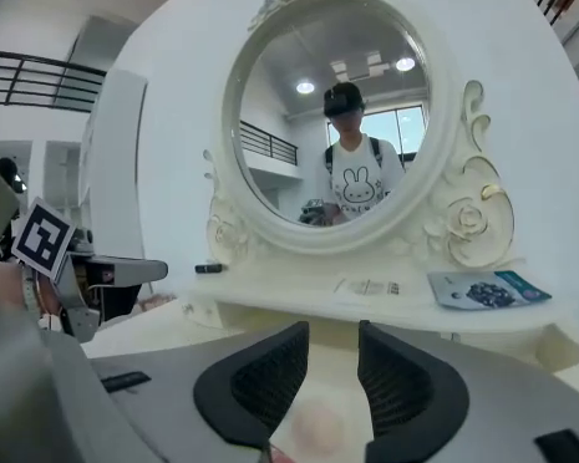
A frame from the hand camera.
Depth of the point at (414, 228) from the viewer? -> about 249 millimeters
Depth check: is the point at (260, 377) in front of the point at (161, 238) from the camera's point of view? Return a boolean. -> true
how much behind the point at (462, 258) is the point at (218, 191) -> about 255 millimeters
